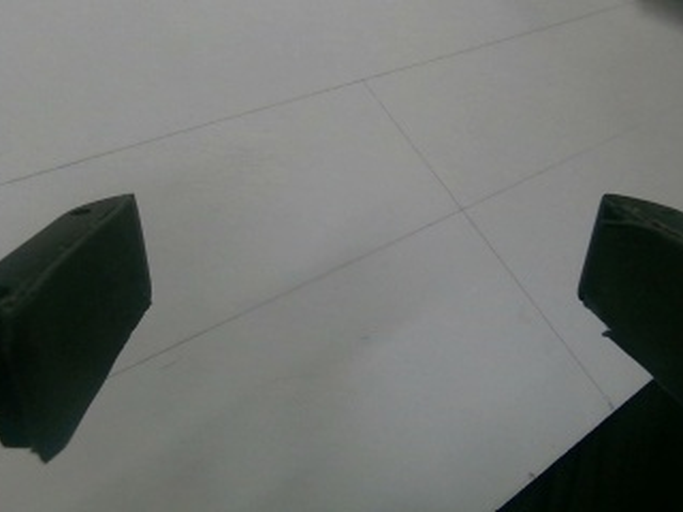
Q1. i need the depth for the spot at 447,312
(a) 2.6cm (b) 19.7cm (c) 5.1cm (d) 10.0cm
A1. (b)

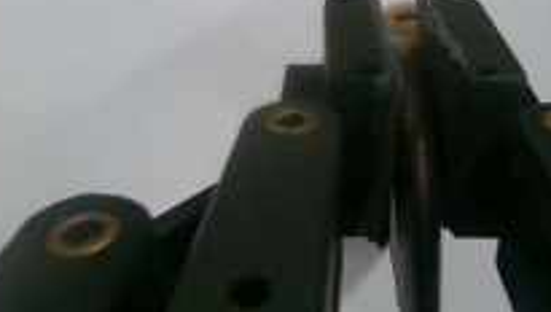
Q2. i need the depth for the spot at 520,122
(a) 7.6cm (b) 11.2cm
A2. (a)

